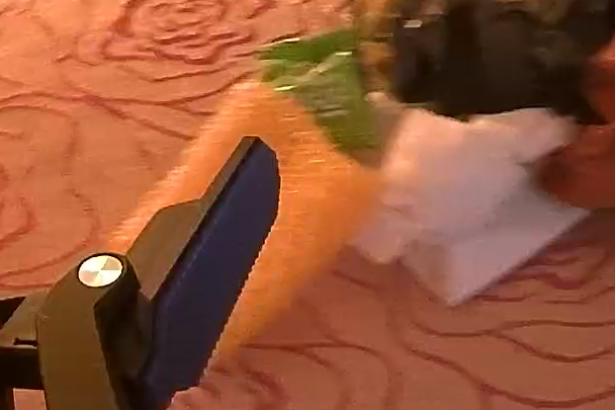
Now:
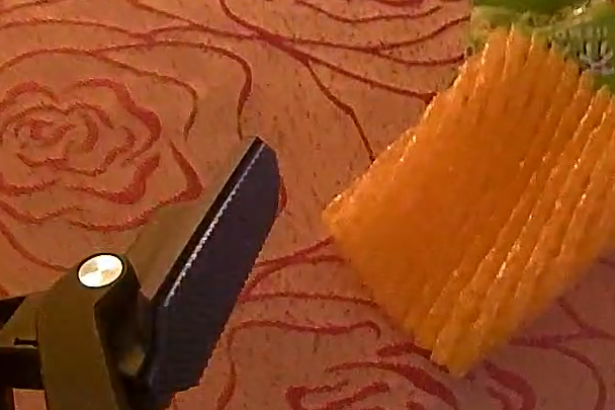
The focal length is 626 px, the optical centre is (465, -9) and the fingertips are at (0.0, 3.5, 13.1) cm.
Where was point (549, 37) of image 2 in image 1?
[292, 86]
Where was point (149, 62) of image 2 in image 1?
[2, 123]
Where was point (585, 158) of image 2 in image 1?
[304, 190]
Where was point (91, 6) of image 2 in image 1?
out of view
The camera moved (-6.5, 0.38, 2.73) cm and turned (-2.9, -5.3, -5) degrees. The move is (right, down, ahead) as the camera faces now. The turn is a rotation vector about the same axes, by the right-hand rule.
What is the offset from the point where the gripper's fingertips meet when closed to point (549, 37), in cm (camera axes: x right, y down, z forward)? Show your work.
Same point in image 1: (292, 86)
Lens distortion: small
With the camera's turn undone = (292, 86) rotated by (2.9, 5.3, 5) degrees = (348, 40)
Parallax in x = 348 − 549 = -201 px
Pixels from centre = 348 − 465 = -117 px
Depth = (focal length × move right − pixels from centre × move ahead) / parallax = (626 × (-6.5) − (-117) × 2.73) / (-201) = (-4069 − (-319.41)) / (-201) = -3749.59 / (-201) = 18.7 cm
Right of the camera = (x − centre x) × depth / focal length = (549 − 465) × 18.7 / 626 = 2.5 cm
Down from the camera = (y − centre y) × depth / focal length = (37 − (-9)) × 18.7 / 626 = 1.4 cm
From the fingertips = (right, down, depth) − fingertips = (2.5, 1.4, 18.7) − (0.0, 3.5, 13.1) = (2.5, -2.1, 5.6) cm
Would the fingertips close on that exact spot? no
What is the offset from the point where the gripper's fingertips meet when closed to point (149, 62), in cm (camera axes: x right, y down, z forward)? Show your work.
Same point in image 1: (2, 123)
Lens distortion: too large to triangulate
Depth ≈ 18.7 cm
Right of the camera ≈ -10.4 cm
Down from the camera ≈ 2.3 cm
From the fingertips = (right, down, depth) − fingertips = (-10.4, 2.3, 18.7) − (0.0, 3.5, 13.1) = (-10.4, -1.2, 5.6) cm
Would the fingertips close on that exact spot? no
